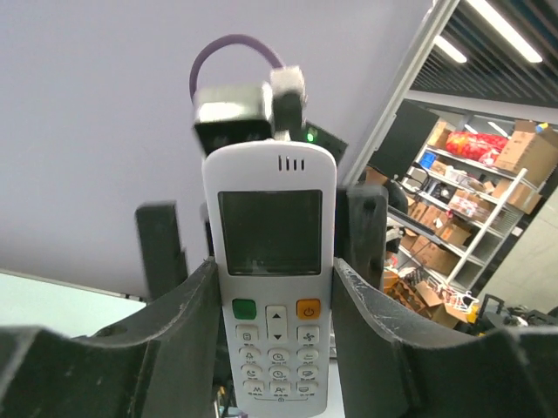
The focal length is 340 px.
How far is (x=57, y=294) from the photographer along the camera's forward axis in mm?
641

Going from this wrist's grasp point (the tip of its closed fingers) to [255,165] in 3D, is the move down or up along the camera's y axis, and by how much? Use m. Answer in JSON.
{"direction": "up", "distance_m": 0.034}

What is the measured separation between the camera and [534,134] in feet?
10.646

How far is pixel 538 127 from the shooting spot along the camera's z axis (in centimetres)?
325.6

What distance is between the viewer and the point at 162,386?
69 mm

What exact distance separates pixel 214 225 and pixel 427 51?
0.823 metres

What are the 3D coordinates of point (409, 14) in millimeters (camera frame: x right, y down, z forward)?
(278, -431, 736)

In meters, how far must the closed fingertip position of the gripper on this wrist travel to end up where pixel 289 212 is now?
0.031

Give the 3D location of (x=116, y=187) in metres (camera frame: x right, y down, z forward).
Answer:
(-0.339, -0.049, 0.692)

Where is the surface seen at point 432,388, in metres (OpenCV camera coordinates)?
(0.023, 0.027, 0.051)

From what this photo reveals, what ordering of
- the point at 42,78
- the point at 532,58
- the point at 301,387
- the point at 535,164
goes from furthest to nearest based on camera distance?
the point at 535,164 → the point at 532,58 → the point at 42,78 → the point at 301,387

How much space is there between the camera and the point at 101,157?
2.167 ft

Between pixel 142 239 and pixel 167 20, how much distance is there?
561mm

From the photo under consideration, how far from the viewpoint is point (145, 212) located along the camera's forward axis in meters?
0.187

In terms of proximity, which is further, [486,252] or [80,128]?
[486,252]

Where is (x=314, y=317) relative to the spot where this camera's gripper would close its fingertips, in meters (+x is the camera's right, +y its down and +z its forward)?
(0.015, 0.027, -0.006)

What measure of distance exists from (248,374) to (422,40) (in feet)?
2.704

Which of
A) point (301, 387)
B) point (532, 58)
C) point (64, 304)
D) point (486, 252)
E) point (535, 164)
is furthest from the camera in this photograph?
point (486, 252)

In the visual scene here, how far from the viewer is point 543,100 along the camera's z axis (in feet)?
11.557

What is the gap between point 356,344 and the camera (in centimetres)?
8.8

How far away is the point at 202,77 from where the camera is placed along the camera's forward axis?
2.156 ft

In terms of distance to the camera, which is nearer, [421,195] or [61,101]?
[61,101]

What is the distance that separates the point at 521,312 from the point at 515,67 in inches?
87.55

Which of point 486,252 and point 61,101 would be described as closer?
point 61,101

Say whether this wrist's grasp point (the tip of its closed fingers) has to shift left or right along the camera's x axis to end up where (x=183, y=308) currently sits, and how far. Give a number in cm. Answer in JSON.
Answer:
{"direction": "left", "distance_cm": 2.3}

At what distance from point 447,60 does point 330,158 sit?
4.406m

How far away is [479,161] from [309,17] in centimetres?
366.9
